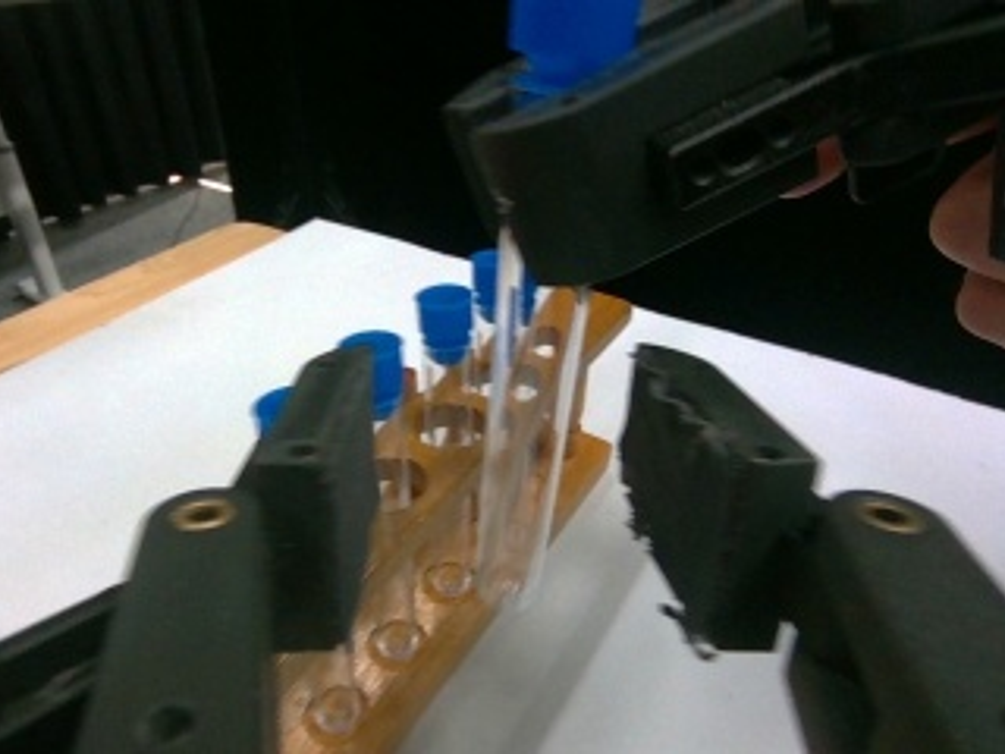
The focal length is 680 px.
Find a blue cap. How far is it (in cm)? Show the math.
Position in the image: (441, 300)
Endpoints: (442, 284), (455, 361)
Size in the image = √((455 - 442)² + (361 - 284)²) = 78 px
True size ≈ 2.3 cm
Distance from the camera = focal length · true size / size in the image = 680 · 2.3 / 78 = 20.1 cm
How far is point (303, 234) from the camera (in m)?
0.538
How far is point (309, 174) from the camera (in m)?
1.437
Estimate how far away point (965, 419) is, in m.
0.348
